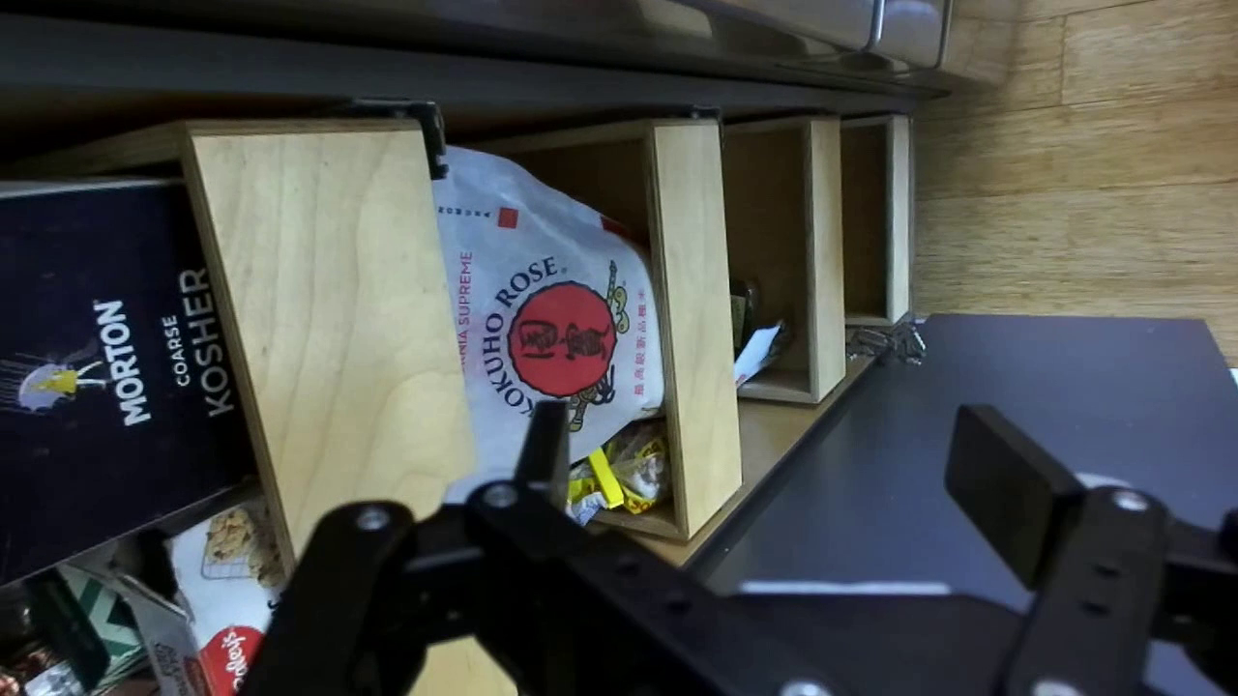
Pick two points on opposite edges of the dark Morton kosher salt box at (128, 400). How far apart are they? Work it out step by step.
Real size ≈ 13.1 cm
Opposite edges: (128, 183), (128, 532)
Apparent size = 532 − 183 = 349 px
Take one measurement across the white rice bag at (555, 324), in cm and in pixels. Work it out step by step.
Real size ≈ 20.1 cm
Opposite edges: (531, 176), (578, 459)
Apparent size = √((578 − 531)² + (459 − 176)²) = 287 px
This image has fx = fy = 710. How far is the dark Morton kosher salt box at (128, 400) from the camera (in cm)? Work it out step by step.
Distance from the camera = focal length × real size ÷ apparent size = 710 × 13.1 ÷ 349 = 26.7 cm
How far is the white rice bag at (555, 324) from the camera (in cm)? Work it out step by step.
Distance from the camera = focal length × real size ÷ apparent size = 710 × 20.1 ÷ 287 = 49.7 cm
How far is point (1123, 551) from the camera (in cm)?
9.6
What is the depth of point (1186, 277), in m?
1.119
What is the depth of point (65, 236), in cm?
24.5
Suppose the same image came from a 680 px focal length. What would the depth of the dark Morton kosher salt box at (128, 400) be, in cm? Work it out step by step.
Distance from the camera = focal length × real size ÷ apparent size = 680 × 13.1 ÷ 349 = 25.5 cm
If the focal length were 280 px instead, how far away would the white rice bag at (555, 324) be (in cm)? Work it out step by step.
Distance from the camera = focal length × real size ÷ apparent size = 280 × 20.1 ÷ 287 = 19.6 cm
